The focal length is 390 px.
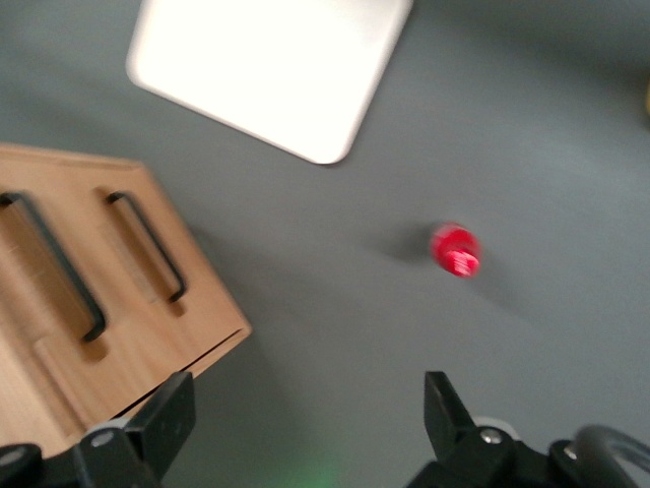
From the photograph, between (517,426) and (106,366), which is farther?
(517,426)

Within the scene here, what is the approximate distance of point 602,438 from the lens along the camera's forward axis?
161 mm

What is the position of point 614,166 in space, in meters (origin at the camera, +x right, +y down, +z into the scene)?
(0.367, -0.101, 0.499)

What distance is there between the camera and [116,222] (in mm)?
520

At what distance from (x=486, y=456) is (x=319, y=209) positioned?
0.52m

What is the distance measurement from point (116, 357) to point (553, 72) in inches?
24.45

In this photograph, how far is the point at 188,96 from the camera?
61.9 centimetres

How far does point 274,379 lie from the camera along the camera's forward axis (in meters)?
0.66

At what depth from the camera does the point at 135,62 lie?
2.075ft

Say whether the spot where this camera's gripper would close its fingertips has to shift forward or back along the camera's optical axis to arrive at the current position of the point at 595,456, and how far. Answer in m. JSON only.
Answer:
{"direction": "back", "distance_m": 0.070}

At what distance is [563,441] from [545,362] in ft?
1.76

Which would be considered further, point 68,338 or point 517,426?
point 517,426

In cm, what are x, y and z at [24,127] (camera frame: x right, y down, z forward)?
(-55.5, -21.3, 70.5)

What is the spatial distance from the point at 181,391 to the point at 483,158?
20.01 inches

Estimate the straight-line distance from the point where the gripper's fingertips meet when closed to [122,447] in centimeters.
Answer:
7.1

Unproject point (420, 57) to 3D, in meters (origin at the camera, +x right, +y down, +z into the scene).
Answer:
(0.125, -0.257, 0.534)

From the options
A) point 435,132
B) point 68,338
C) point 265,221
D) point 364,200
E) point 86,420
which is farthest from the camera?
point 265,221

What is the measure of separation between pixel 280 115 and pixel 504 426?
571 millimetres

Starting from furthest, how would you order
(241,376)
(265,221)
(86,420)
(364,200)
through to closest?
(241,376), (265,221), (364,200), (86,420)

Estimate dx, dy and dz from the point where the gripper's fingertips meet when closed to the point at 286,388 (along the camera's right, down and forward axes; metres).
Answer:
(-0.063, 0.191, 0.504)

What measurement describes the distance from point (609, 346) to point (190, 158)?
2.235 ft

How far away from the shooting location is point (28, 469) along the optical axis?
0.09m

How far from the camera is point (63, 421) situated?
1.083 ft

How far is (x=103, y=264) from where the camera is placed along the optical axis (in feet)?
1.51

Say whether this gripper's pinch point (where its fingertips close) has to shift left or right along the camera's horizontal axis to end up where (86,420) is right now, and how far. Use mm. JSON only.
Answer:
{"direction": "left", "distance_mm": 207}

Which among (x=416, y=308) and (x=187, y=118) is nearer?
(x=416, y=308)

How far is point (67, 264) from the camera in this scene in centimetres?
40.0
